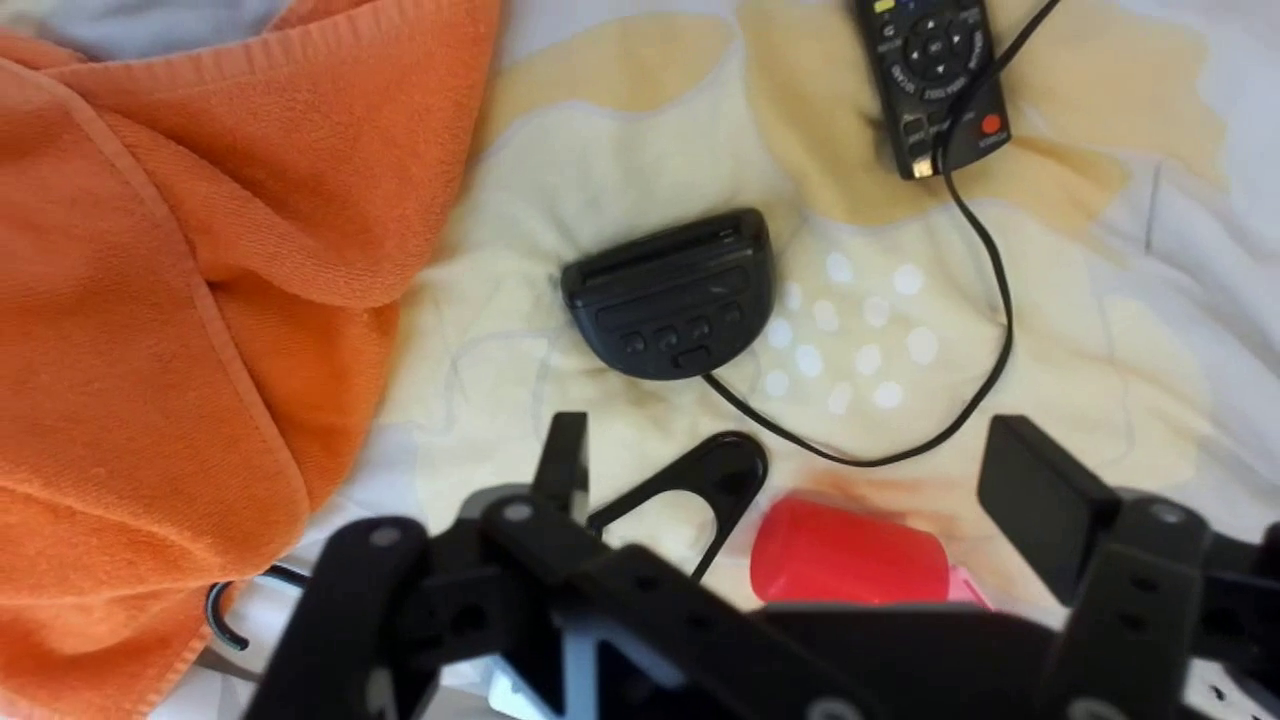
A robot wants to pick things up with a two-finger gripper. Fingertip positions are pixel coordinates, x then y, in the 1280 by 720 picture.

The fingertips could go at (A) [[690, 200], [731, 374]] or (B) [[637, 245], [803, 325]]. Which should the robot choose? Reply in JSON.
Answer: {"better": "A", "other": "slips"}

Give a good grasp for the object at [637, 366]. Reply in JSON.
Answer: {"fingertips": [[666, 213], [700, 380]]}

